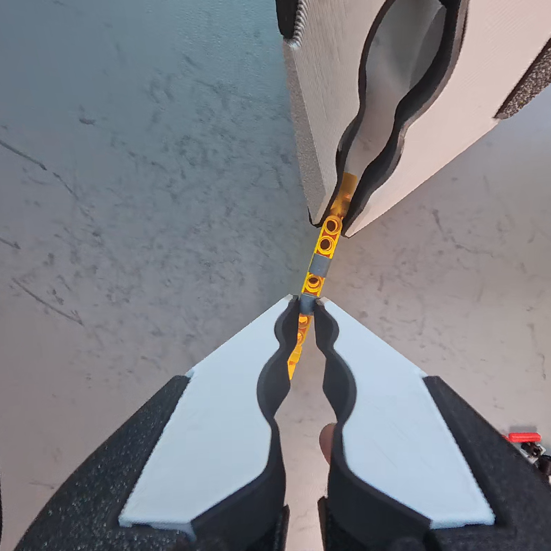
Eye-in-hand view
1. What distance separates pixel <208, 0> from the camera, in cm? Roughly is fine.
17 cm.
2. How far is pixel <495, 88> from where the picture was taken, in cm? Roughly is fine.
11 cm.
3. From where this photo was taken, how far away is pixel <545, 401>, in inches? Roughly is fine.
7 in.
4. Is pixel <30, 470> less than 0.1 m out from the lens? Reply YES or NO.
NO.
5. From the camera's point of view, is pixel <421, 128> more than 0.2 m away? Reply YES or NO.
NO.
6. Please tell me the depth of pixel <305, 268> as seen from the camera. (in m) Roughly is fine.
0.18 m.
